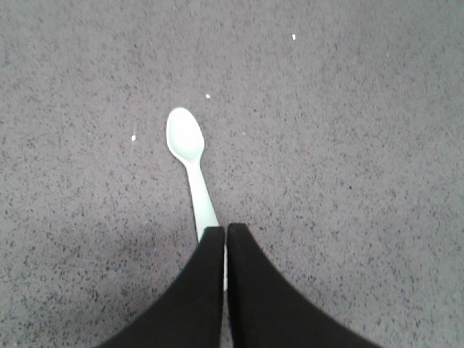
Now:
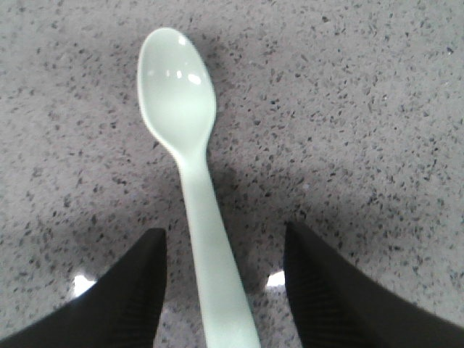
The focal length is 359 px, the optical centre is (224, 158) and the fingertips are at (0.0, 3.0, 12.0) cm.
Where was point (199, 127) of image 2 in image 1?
[196, 151]
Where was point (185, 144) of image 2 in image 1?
[189, 158]
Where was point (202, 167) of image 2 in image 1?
[198, 168]
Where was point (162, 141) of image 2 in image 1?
[178, 156]
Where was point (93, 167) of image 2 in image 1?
[140, 171]
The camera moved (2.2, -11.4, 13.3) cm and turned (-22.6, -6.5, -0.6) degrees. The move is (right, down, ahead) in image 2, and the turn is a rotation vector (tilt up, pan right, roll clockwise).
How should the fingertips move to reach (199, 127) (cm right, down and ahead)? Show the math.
Match in image 1: (196, 151)
Lens distortion: small
Corrected for the turn = (196, 151) rotated by (22.6, 6.5, 0.6) degrees = (238, 0)
Disparity in y = 0 − 127 = -127 px
Pixels from centre = 0 − 158 = -158 px
Depth = (focal length × move down − pixels from centre × move ahead) / disparity = (359 × (-11.4) − (-158) × 13.3) / (-127) = (-4092.6 − (-2101.4)) / (-127) = -1991.2 / (-127) = 15.7 cm
Right of the camera = (x − centre x) × depth / focal length = (199 − 224) × 15.7 / 359 = -1.1 cm
Down from the camera = (y − centre y) × depth / focal length = (127 − 158) × 15.7 / 359 = -1.4 cm
Offset = (right, down, depth) − fingertips = (-1.1, -1.4, 15.7) − (0.0, 3.0, 12.0) = (-1.1, -4.4, 3.7) cm
Would the fingertips close on that exact spot? no
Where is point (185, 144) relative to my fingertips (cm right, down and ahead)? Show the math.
Match in image 1: (189, 158)
Lens distortion: small
Corrected for the turn = (189, 158) rotated by (22.6, 6.5, 0.6) degrees = (230, 9)
Disparity in y = 9 − 144 = -135 px
Pixels from centre = 9 − 158 = -149 px
Depth = (focal length × move down − pixels from centre × move ahead) / disparity = (359 × (-11.4) − (-149) × 13.3) / (-135) = (-4092.6 − (-1981.7)) / (-135) = -2110.9 / (-135) = 15.6 cm
Right of the camera = (x − centre x) × depth / focal length = (185 − 224) × 15.6 / 359 = -1.7 cm
Down from the camera = (y − centre y) × depth / focal length = (144 − 158) × 15.6 / 359 = -0.6 cm
Offset = (right, down, depth) − fingertips = (-1.7, -0.6, 15.6) − (0.0, 3.0, 12.0) = (-1.7, -3.6, 3.6) cm
Would the fingertips close on that exact spot? no
